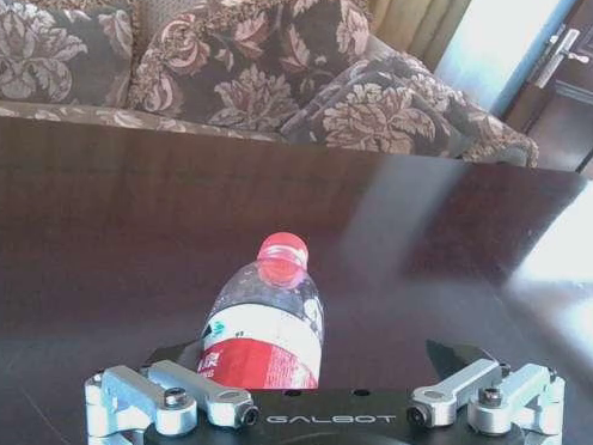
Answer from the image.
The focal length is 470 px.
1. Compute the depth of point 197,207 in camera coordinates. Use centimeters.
roughly 37.4 cm
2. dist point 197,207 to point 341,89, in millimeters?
roughly 1053 mm
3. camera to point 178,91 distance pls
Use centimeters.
roughly 133.0 cm
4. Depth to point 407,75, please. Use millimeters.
roughly 1518 mm
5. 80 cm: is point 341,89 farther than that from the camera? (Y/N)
Y
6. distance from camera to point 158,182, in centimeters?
roughly 38.1 cm
